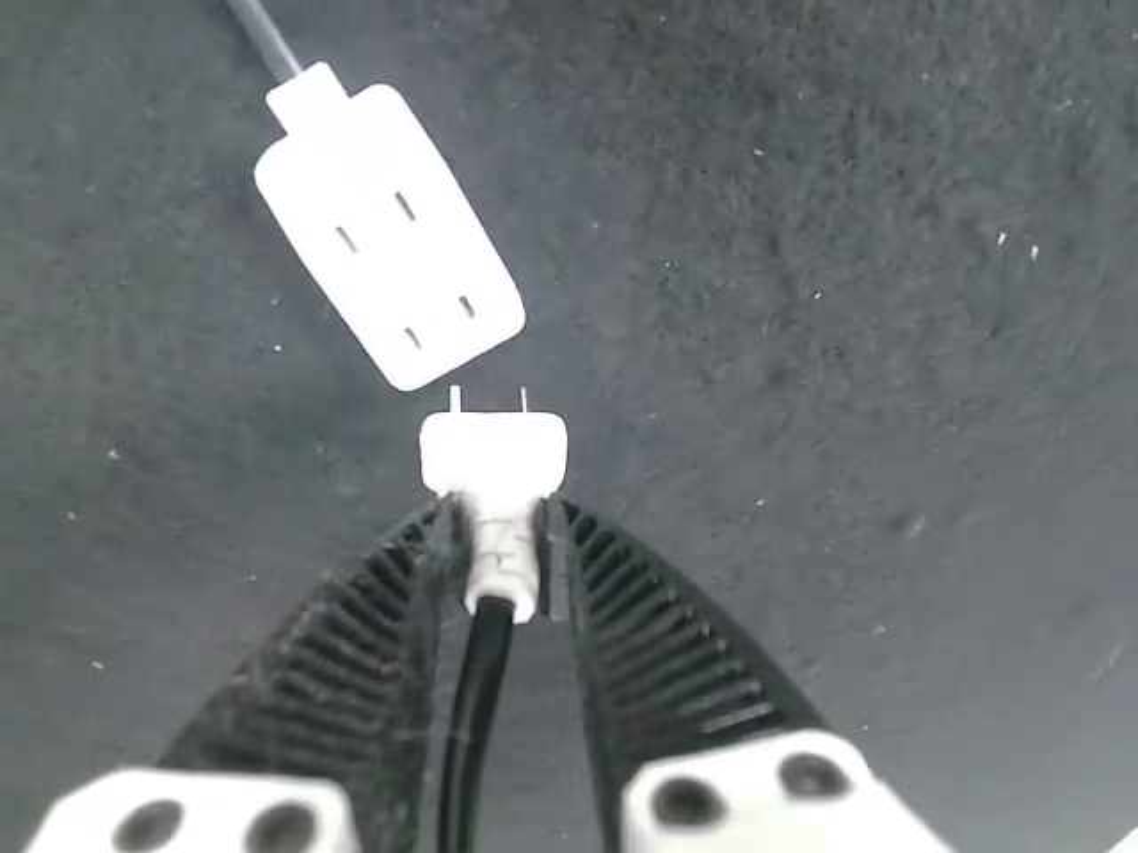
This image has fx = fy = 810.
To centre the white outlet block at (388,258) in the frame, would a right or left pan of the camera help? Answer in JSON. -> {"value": "left"}
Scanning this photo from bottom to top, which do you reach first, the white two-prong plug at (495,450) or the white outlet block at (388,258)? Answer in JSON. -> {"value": "the white two-prong plug"}
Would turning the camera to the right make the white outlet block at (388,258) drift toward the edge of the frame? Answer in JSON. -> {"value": "yes"}
